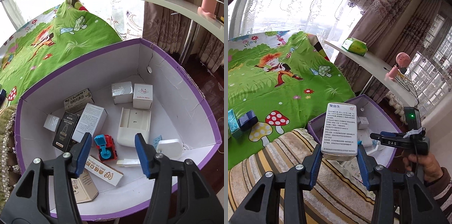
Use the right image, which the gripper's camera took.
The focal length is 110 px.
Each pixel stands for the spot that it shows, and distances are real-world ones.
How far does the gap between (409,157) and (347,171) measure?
0.547 ft

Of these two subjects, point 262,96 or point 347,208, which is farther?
point 262,96

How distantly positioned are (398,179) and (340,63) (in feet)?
3.546

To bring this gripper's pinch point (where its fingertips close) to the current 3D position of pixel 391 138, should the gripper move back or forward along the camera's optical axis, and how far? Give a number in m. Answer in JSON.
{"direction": "forward", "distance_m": 0.104}

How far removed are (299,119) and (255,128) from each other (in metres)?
0.120

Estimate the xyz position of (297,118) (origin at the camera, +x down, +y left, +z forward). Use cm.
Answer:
(1.6, 10.9, 26.0)

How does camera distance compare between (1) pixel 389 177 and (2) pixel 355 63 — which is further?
(2) pixel 355 63

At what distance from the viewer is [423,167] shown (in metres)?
0.181

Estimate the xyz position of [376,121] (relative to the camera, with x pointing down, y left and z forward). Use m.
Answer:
(0.045, -0.168, 0.468)

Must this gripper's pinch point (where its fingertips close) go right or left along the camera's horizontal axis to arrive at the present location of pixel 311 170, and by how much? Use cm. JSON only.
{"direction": "left", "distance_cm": 2.1}

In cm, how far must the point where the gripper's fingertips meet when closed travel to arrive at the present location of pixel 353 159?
20.8

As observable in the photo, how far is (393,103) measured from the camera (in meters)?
1.574

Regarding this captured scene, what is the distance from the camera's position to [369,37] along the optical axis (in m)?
0.825

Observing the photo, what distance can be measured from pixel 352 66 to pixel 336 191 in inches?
45.86

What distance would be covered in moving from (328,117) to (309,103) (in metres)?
0.198

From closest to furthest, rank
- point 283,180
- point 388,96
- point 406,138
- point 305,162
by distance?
point 283,180 < point 305,162 < point 406,138 < point 388,96

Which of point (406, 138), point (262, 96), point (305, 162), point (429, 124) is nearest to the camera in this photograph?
point (305, 162)

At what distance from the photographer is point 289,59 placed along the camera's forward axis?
0.402 meters

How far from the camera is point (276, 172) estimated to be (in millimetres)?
108

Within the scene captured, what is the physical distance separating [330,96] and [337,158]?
0.274 meters

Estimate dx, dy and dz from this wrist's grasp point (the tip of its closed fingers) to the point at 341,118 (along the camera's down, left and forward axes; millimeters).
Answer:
(-36, -3, -3)

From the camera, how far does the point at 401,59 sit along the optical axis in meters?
0.463

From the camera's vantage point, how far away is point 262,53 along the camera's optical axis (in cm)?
36.2

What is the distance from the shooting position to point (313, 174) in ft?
0.231

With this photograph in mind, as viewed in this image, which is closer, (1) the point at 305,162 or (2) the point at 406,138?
(1) the point at 305,162

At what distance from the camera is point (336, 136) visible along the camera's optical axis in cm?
11.1

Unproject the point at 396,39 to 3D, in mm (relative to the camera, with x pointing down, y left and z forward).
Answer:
(-953, -736, 996)
